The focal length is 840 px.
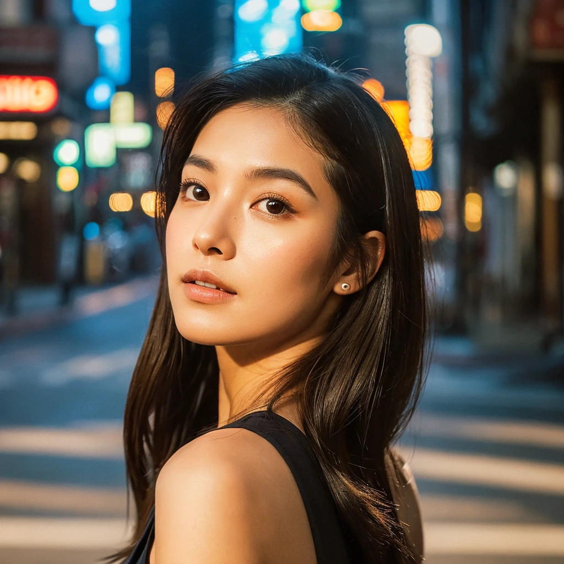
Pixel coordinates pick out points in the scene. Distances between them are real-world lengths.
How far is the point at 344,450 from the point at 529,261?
18.0m

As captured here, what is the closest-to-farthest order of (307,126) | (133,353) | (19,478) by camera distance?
(307,126) < (19,478) < (133,353)

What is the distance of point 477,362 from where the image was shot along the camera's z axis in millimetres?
11062

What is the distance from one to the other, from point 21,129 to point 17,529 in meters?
19.5

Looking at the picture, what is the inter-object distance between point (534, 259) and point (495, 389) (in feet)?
32.9

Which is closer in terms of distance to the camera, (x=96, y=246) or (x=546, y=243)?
(x=546, y=243)

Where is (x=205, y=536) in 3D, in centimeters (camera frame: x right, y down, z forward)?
(-10, 34, 113)

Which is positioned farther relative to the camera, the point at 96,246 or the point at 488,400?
the point at 96,246

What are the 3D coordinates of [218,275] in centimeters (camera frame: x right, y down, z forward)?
(-12, -1, 153)

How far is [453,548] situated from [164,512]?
3.71m

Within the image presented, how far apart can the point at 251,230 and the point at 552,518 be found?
426 cm

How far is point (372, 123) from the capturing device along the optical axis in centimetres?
161

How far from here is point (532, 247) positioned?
18.7 m

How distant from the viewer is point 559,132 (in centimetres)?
1319

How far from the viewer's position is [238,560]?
113 centimetres

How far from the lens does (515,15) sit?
43.0 feet

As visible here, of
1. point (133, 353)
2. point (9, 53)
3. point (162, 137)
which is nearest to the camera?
point (162, 137)

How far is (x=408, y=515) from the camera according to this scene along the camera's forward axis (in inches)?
70.7

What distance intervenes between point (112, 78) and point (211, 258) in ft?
104

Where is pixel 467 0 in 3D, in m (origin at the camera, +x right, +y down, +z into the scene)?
(3.09, -4.68, 13.90)

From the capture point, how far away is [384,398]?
1.75 meters

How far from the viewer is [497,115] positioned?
2019 cm
